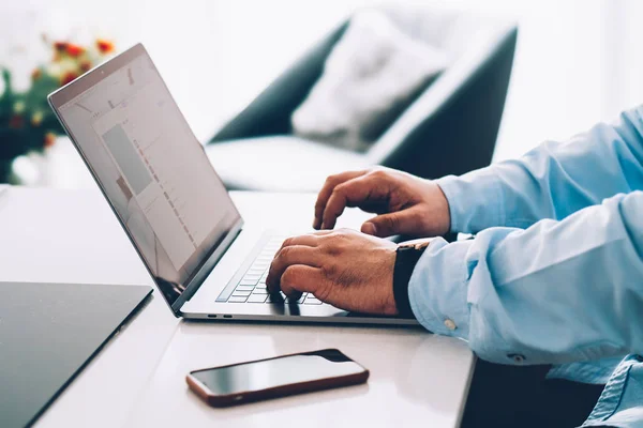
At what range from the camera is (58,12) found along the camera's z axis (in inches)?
135

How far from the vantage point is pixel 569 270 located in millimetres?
782

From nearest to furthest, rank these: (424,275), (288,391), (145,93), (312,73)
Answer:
(288,391) → (424,275) → (145,93) → (312,73)

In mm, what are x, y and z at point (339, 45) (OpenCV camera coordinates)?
(61, -581, 2732)

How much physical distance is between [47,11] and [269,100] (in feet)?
3.82

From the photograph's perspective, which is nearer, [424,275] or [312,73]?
[424,275]

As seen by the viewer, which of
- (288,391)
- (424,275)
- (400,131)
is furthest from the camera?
(400,131)

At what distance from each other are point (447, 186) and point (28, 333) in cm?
60

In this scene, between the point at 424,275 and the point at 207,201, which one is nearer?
the point at 424,275

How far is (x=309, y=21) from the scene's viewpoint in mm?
3576

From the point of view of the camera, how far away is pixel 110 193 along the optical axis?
2.81ft

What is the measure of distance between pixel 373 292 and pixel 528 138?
271cm

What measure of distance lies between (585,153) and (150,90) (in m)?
0.65

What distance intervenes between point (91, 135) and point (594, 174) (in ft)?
2.42

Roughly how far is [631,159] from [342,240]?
0.54 metres

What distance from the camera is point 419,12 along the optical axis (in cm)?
275

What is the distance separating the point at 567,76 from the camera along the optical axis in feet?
10.8

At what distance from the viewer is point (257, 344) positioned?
31.9 inches

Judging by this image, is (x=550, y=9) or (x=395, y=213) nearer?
(x=395, y=213)

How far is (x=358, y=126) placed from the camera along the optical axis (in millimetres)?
2527

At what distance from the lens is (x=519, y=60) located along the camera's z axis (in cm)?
337

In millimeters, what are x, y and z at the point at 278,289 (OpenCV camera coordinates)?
(-50, 87, 910)

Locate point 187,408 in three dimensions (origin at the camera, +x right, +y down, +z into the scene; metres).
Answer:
(-0.12, 0.17, 0.70)
